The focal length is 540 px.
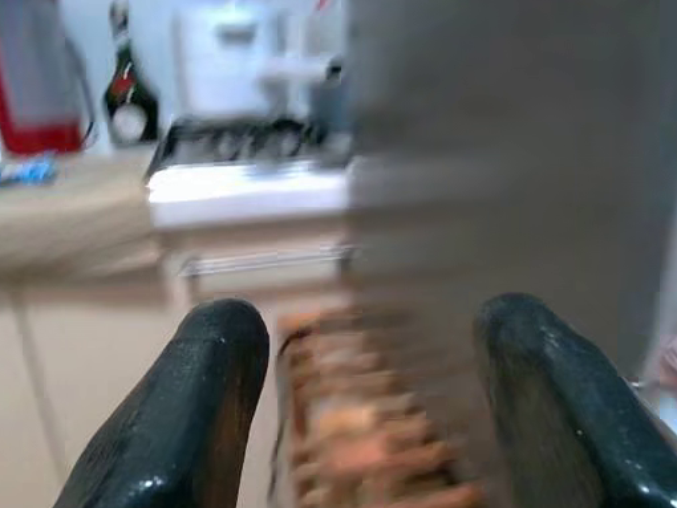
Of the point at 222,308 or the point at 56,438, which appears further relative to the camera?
the point at 56,438

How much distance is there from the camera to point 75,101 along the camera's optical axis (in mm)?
914

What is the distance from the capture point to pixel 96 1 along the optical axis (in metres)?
0.920

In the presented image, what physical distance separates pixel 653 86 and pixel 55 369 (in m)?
0.652

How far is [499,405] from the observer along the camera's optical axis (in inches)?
3.57

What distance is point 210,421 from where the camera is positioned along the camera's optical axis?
64 mm

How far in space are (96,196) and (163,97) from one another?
48.1 centimetres

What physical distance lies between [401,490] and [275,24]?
718 millimetres

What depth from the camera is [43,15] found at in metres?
0.839

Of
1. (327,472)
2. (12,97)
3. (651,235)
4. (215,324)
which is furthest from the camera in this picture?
(12,97)

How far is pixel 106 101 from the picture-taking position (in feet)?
3.078

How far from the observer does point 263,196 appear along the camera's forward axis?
60.9 cm

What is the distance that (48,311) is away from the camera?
1.966 ft

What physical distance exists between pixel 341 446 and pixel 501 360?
36.5 centimetres

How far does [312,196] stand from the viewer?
2.044ft

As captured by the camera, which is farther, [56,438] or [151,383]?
[56,438]

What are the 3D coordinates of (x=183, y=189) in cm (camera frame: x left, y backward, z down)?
(17.2, -59.4, -7.2)

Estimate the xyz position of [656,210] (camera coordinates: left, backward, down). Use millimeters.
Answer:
(-125, -213, -17)

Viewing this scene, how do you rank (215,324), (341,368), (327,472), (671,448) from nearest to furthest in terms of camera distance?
(671,448), (215,324), (327,472), (341,368)

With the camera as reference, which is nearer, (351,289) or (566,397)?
(566,397)

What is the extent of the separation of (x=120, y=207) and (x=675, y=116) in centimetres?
51.4

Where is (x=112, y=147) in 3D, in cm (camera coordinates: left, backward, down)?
(41.0, -96.5, -19.2)

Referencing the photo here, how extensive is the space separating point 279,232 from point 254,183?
66 millimetres
